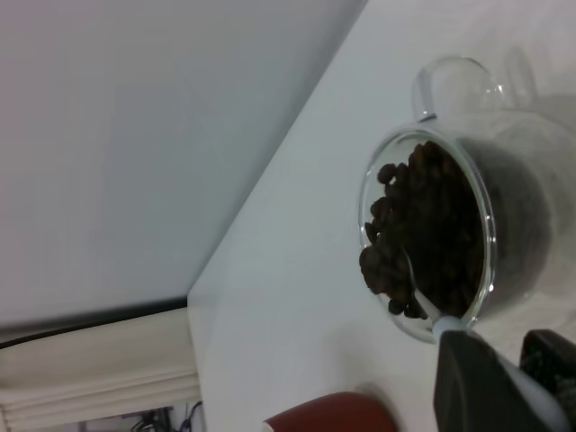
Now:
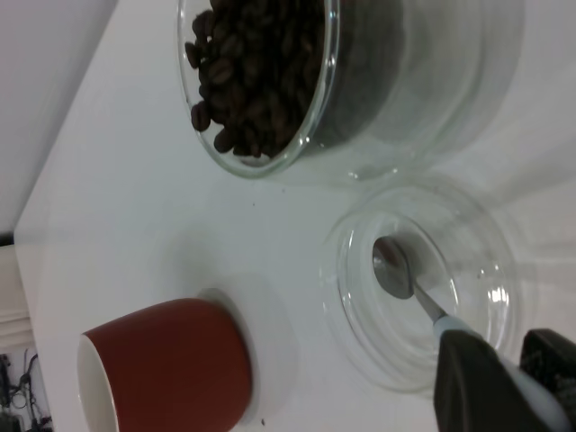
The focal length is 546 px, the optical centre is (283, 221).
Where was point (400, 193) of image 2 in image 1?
hidden
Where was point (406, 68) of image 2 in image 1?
[552, 236]
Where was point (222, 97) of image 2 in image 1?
[393, 266]
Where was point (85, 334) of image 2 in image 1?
[266, 421]
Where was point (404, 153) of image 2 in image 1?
[552, 305]
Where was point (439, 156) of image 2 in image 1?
out of view
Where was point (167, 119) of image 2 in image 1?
[331, 230]
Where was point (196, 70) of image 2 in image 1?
[371, 241]
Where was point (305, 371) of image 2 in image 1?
out of view
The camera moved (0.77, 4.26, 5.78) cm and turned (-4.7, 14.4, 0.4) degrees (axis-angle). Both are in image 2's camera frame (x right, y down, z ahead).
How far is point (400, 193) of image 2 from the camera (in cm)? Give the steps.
Same point in image 1: hidden, so can't triangulate
Depth: about 22.0 cm
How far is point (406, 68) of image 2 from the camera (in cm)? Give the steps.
Same point in image 1: (552, 236)
Lens distortion: small
Without the rotation = (552, 236) rotated by (4.7, -14.4, -0.4) degrees = (397, 190)
Shift in y = 190 - 68 = 122 px
Pixels from centre = 190 - 221 = -31 px
Depth = (focal length * move down - pixels from centre * move ahead) / shift = (546 * 4.26 - (-31) * 5.78) / 122 = (2325.96 - (-179.18)) / 122 = 2505.14 / 122 = 20.5 cm
